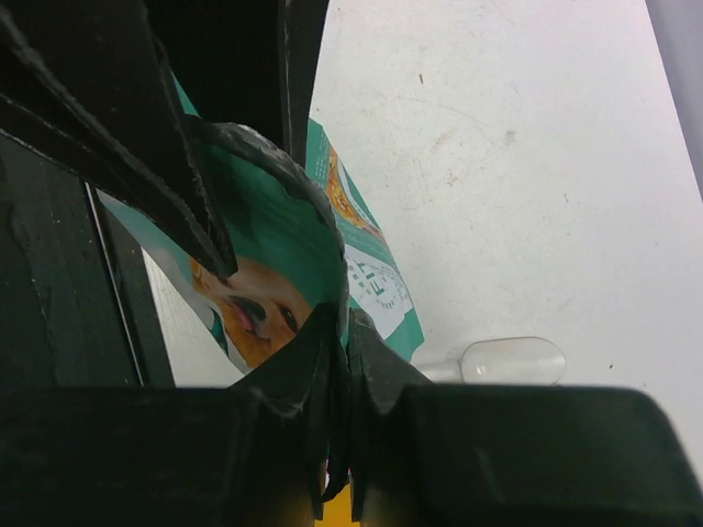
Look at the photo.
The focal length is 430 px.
(1) i need the depth for the point at column 431, row 169
[A] 24 centimetres
[B] 50 centimetres
[C] 107 centimetres
Solution: [B]
(2) Depth-wise, how much farther is the point at column 465, row 283 than the point at column 203, row 20?
[A] 67 centimetres
[B] 40 centimetres
[C] 24 centimetres
[D] 112 centimetres
Solution: [B]
(3) Guess how far the point at column 628, row 36 is from the lens.
[A] 31 centimetres
[B] 57 centimetres
Solution: [B]
(4) Need the camera-distance difference: the point at column 453, row 246 minus the point at column 218, row 460.
[A] 69 centimetres
[B] 47 centimetres
[C] 102 centimetres
Solution: [B]
(5) Please report the distance between the lens and the point at column 565, row 380.
[A] 97 centimetres
[B] 51 centimetres
Solution: [B]
